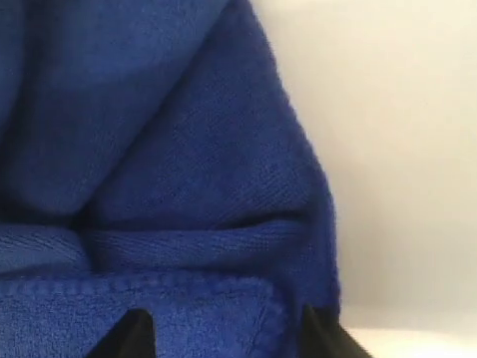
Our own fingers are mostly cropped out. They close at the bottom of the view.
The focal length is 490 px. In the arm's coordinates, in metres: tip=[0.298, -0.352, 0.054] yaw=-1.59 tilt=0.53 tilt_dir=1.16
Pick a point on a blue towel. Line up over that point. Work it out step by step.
Blue towel: pixel (108, 158)
Where the gripper would land: (253, 321)
Offset right in the picture ≈ -0.046 m
Offset up in the picture ≈ 0.043 m
Picture right, in the arm's axes = (cos(yaw), sin(yaw)) = (cos(-1.59), sin(-1.59)) = (-0.019, -1.000)
Picture up, in the arm's axes = (-sin(yaw), cos(yaw)) = (1.000, -0.019)
Move = offset right × picture right + offset up × picture up = -0.046 × (-0.019, -1.000) + 0.043 × (1.000, -0.019) = (0.044, 0.045) m
New position = tip + move = (0.298, -0.352) + (0.044, 0.045) = (0.342, -0.307) m
Length of the move = √(0.044² + 0.045²) = 0.063 m
Lined up to begin with (within 0.02 m)? 0.063 ≥ 0.02, so no
